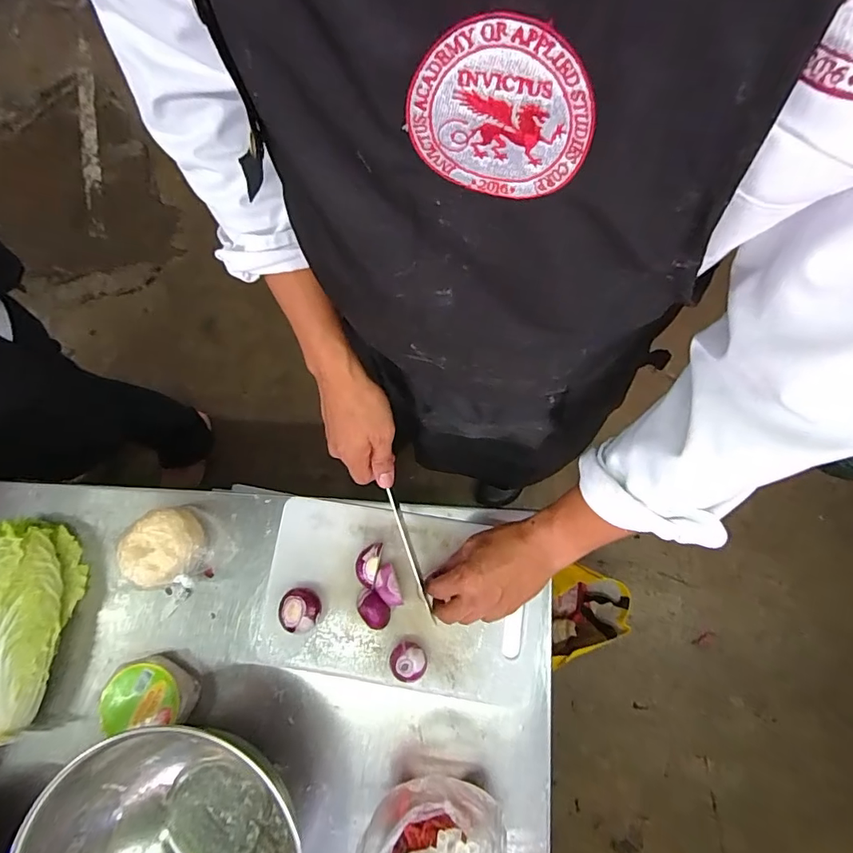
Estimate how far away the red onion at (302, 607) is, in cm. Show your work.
Edges: (300, 586), (300, 632)
Physical size ≈ 5.5 cm
Size in pixels = 632 - 586 = 46 px
Focal length ≈ 490 px
Depth = focal length · physical size / size in pixels = 490 · 5.5 / 46 = 58.6 cm
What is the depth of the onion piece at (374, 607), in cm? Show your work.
Edges: (360, 595), (386, 626)
Physical size ≈ 4.8 cm
Size in pixels = √((386 - 360)² + (626 - 595)²) = 40 px
Depth = focal length · physical size / size in pixels = 490 · 4.8 / 40 = 58.8 cm
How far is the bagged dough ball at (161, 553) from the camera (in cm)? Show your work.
Edges: (117, 547), (207, 547)
Physical size ≈ 10.9 cm
Size in pixels = 207 - 117 = 90 px
Depth = focal length · physical size / size in pixels = 490 · 10.9 / 90 = 59.3 cm
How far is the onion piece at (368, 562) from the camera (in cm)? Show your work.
Edges: (378, 542), (365, 588)
Physical size ≈ 5.7 cm
Size in pixels = √((378 - 365)² + (588 - 542)²) = 48 px
Depth = focal length · physical size / size in pixels = 490 · 5.7 / 48 = 58.2 cm
